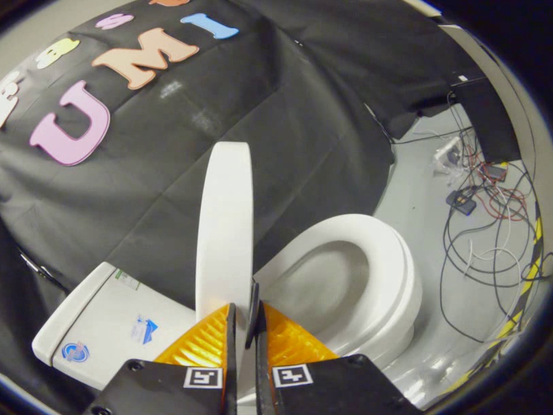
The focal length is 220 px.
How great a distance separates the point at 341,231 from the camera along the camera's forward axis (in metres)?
0.349

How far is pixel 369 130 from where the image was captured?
0.945m

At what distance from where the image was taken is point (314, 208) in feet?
2.746

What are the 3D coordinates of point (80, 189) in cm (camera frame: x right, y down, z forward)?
(-61.1, -7.9, 49.9)

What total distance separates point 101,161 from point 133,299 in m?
0.506

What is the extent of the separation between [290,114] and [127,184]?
2.149 ft

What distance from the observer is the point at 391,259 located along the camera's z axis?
0.757 ft

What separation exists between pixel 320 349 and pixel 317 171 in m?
0.807

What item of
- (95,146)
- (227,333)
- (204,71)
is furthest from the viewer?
(204,71)

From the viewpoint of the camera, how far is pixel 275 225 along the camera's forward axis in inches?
30.14

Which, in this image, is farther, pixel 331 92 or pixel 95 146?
pixel 331 92

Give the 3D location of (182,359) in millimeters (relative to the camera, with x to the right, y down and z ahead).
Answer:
(-37, 74, 66)

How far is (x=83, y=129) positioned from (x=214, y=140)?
1.543ft

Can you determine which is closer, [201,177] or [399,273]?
[399,273]

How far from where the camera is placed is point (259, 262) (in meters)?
0.738

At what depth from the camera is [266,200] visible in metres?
0.753

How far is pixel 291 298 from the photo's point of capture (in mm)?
387

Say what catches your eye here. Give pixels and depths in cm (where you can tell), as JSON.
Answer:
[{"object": "open bowl", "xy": [323, 293]}, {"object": "white tank", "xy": [110, 324], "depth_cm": 23.8}, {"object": "yellow-black striped strip", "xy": [533, 272]}, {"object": "pale floor", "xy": [416, 205], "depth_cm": 69.7}, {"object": "white seat ring", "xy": [389, 265]}, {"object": "white toilet lid", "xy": [224, 226]}]
